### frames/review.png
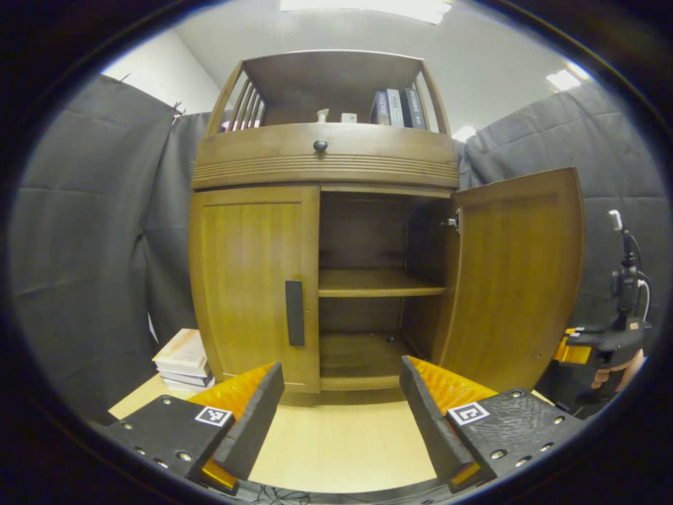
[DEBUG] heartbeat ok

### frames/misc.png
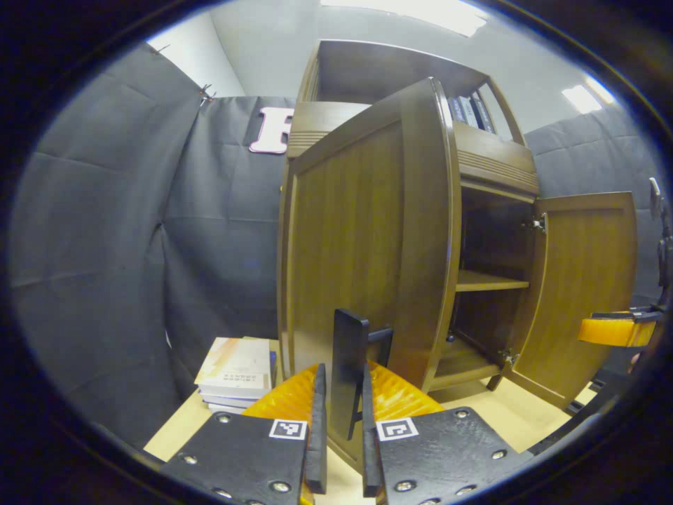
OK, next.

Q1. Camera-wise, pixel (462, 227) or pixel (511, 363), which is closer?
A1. pixel (511, 363)

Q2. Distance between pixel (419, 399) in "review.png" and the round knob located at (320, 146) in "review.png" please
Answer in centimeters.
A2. 45.0

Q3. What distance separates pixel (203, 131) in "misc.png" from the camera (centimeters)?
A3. 79.2

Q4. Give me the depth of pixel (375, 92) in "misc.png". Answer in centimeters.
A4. 61.1

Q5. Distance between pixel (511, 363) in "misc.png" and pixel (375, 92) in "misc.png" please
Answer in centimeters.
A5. 108.7

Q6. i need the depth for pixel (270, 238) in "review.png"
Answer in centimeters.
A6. 42.0

